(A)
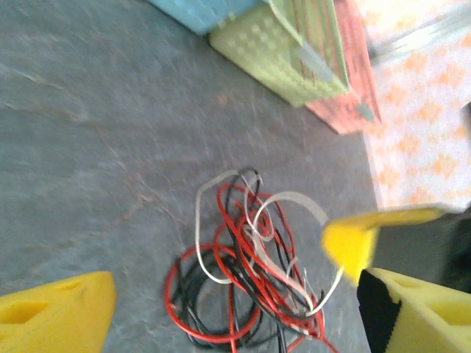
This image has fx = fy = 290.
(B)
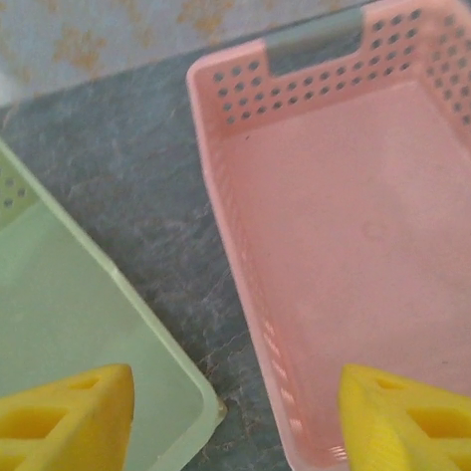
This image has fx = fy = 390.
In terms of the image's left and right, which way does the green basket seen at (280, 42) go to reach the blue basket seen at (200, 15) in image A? Left.
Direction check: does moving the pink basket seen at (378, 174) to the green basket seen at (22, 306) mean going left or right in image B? Left.
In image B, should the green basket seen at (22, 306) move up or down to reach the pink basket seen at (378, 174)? Up.
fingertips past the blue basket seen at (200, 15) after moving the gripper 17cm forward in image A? No.
